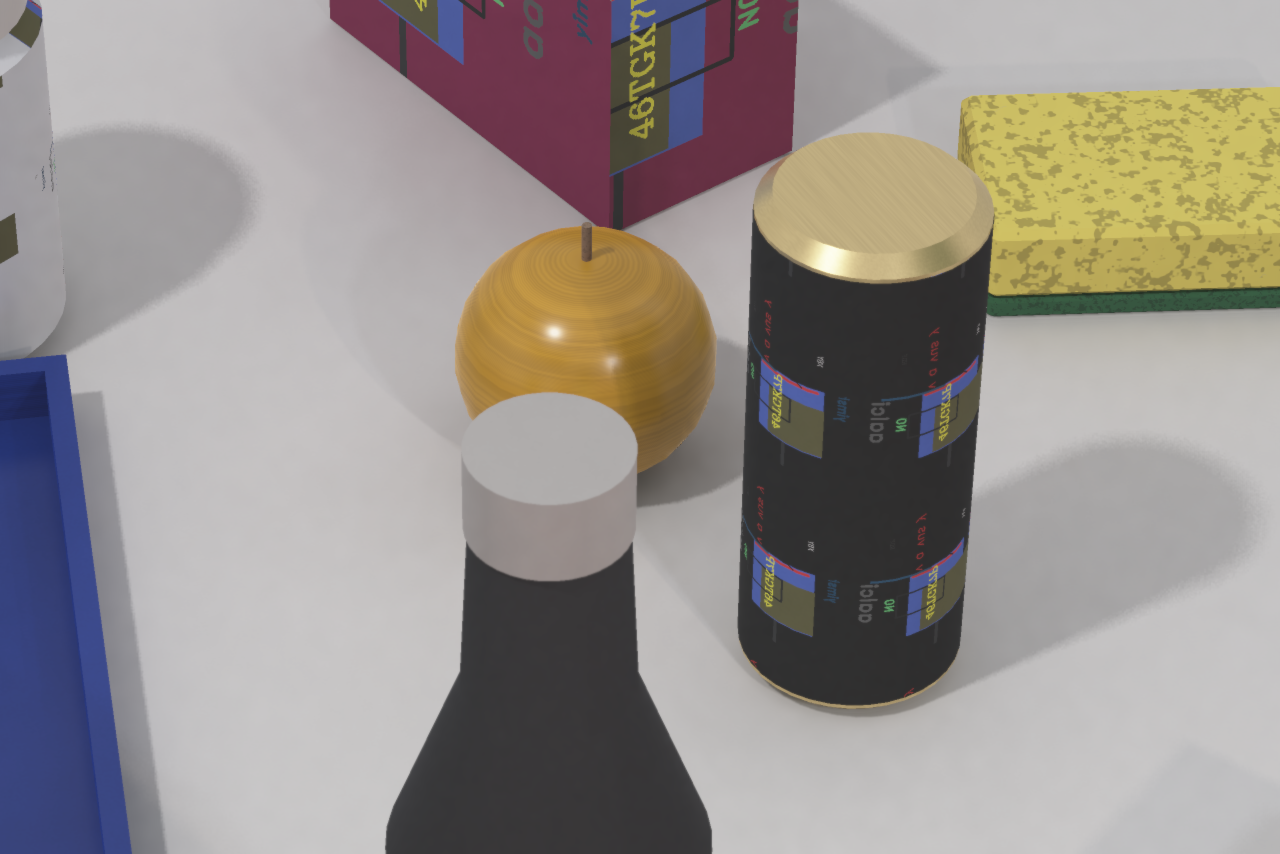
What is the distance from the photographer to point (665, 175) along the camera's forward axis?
3.908 feet

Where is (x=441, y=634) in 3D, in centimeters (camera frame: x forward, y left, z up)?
(106.7, 4.7, -5.0)

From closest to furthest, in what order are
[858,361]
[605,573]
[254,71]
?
[605,573] → [858,361] → [254,71]

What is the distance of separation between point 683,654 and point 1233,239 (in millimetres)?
198

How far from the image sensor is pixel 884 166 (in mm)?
989

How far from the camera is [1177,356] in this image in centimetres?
115.4

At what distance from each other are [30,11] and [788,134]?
0.735ft

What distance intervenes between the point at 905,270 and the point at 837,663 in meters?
0.11

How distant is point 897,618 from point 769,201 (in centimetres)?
10.9

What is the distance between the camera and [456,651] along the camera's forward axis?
1.06m

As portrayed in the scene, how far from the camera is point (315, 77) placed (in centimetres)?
124.5

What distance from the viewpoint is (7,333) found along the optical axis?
1128 mm

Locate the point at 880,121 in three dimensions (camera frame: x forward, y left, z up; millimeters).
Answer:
(1233, -66, 84)

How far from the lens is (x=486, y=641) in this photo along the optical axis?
773mm

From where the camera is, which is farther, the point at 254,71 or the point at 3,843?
the point at 254,71

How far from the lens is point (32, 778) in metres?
1.02

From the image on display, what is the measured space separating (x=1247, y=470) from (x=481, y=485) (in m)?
0.41

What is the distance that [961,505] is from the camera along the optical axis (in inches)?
40.20

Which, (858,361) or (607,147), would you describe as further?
(607,147)

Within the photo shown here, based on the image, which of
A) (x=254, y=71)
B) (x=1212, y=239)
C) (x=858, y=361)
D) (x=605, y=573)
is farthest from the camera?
(x=254, y=71)

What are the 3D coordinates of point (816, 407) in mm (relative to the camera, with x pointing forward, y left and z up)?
(989, -39, 4)

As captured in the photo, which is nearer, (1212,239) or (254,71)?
(1212,239)

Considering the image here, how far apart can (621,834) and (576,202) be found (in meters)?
0.43
